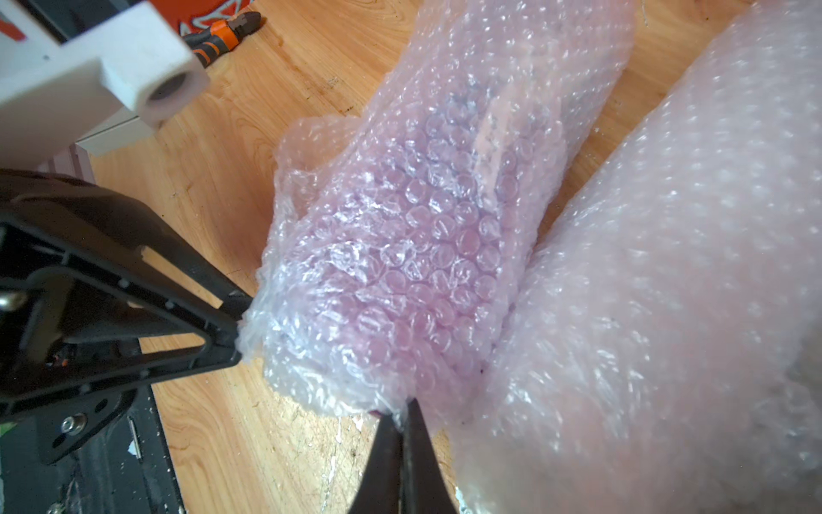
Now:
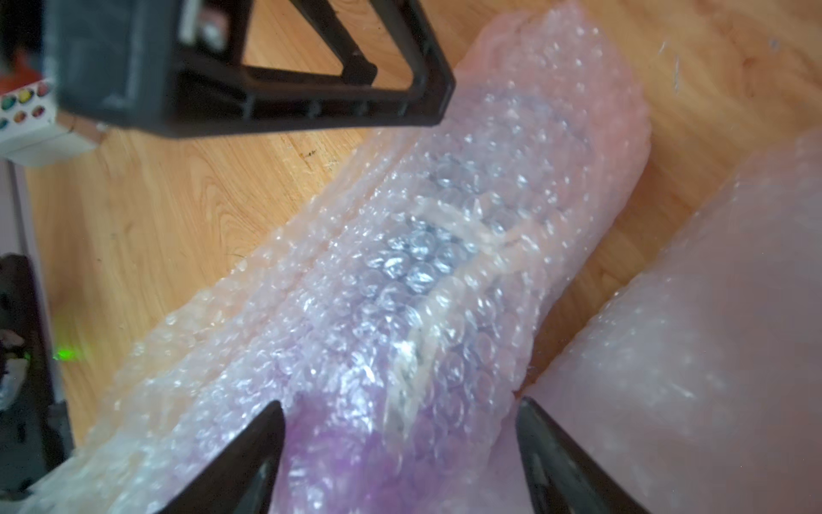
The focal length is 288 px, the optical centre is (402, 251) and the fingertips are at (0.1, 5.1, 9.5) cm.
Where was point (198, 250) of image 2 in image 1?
[255, 194]
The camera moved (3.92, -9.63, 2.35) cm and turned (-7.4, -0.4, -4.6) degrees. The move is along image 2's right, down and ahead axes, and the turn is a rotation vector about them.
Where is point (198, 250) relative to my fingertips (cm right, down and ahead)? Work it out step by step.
Same point in image 1: (255, 194)
Lens distortion: small
With the camera's turn undone = (255, 194) rotated by (7.4, 0.4, 4.6) degrees = (259, 142)
Shift in y = 142 - 250 = -108 px
Pixels from centre = 142 - 251 = -109 px
Depth = (focal length · move down - pixels from centre · move ahead) / shift = (288 · (-9.63) - (-109) · 2.35) / (-108) = (-2773.44 - (-256.15)) / (-108) = -2517.29 / (-108) = 23.3 cm
Right of the camera = (x - centre x) · depth / focal length = (198 - 402) · 23.3 / 288 = -16.5 cm
Down from the camera = (y - centre y) · depth / focal length = (250 - 251) · 23.3 / 288 = -0.1 cm
From the fingertips = (right, down, depth) - fingertips = (-16.5, -0.1, 23.3) - (0.1, 5.1, 9.5) = (-16.6, -5.2, 13.8) cm
Between the fingers? no
